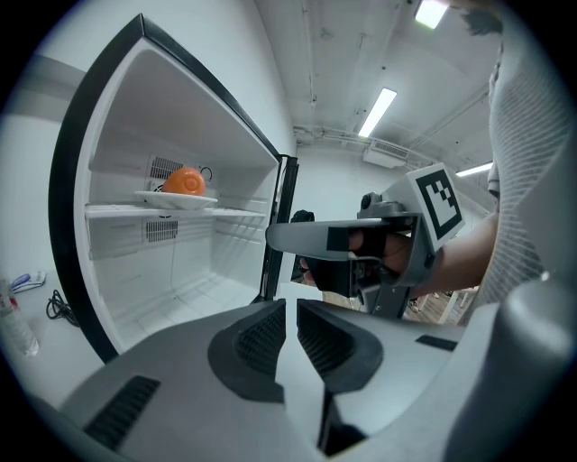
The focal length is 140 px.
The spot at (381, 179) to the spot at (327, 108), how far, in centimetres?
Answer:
217.0 centimetres.
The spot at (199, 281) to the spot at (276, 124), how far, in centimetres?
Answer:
235.4 centimetres.
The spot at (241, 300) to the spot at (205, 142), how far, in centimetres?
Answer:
41.9 centimetres.
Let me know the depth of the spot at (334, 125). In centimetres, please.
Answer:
251.2 centimetres.
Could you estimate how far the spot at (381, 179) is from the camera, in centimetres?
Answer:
302.5 centimetres.
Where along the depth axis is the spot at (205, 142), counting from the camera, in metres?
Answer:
0.235 metres.
